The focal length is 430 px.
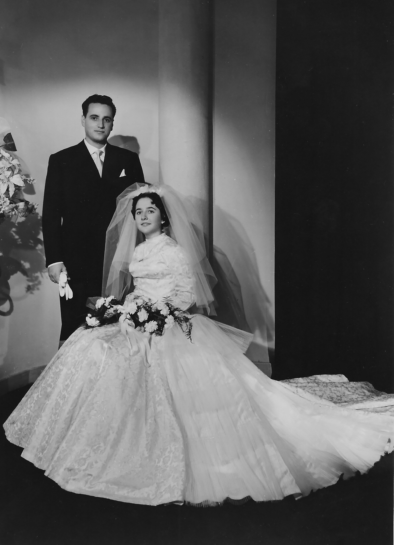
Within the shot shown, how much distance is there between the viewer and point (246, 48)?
3748 mm

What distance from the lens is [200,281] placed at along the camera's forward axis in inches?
116

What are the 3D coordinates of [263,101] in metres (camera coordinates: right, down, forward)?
(0.59, -1.51, 3.79)

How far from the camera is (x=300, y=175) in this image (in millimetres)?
3570

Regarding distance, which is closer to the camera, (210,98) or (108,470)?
(108,470)

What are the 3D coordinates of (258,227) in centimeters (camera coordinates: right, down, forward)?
(56, -41, 391)

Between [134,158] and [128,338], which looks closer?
[128,338]

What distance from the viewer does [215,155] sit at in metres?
3.85

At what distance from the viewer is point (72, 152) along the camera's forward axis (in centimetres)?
352

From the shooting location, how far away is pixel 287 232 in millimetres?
3730

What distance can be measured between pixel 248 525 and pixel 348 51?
3.17 m

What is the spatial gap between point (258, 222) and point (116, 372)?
204cm

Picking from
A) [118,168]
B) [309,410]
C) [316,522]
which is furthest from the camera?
[118,168]

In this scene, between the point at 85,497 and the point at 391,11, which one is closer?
the point at 85,497

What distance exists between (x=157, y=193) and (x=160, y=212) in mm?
138

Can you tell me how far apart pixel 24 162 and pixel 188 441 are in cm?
278

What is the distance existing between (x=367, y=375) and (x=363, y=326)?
449 mm

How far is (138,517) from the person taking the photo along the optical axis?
211 centimetres

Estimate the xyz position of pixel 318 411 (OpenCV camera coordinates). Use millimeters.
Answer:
(747, 857, 2639)

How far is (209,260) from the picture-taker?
385 centimetres

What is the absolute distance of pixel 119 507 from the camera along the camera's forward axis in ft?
7.11

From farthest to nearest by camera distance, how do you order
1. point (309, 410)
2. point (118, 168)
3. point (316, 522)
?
point (118, 168) → point (309, 410) → point (316, 522)

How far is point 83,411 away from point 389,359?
2.21 meters
